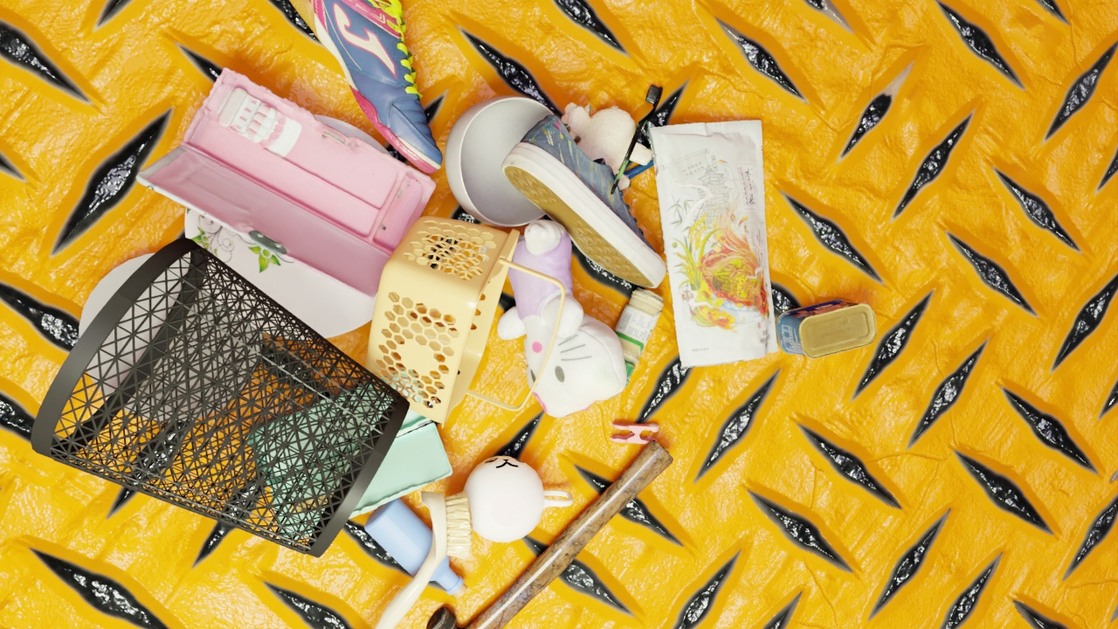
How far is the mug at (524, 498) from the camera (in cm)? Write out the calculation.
Edge pixels: (466, 497), (572, 497)
Actual size ≈ 11.4 cm
Size in the image = 572 − 466 = 106 px
Focal length ≈ 800 px
Distance from the camera = focal length × actual size / size in the image = 800 × 11.4 / 106 = 86.0 cm
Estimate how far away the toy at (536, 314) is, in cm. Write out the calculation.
Edge pixels: (526, 226), (609, 399)
Actual size ≈ 20.3 cm
Size in the image = √((609 − 526)² + (399 − 226)²) = 192 px
Distance from the camera = focal length × actual size / size in the image = 800 × 20.3 / 192 = 84.6 cm
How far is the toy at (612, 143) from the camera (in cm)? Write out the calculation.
Edge pixels: (569, 103), (618, 171)
Actual size ≈ 9.1 cm
Size in the image = √((618 − 569)² + (171 − 103)²) = 84 px
Distance from the camera = focal length × actual size / size in the image = 800 × 9.1 / 84 = 86.7 cm
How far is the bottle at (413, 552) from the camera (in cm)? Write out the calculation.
Edge pixels: (375, 509), (458, 592)
Actual size ≈ 12.7 cm
Size in the image = √((458 − 375)² + (592 − 509)²) = 117 px
Distance from the camera = focal length × actual size / size in the image = 800 × 12.7 / 117 = 86.8 cm
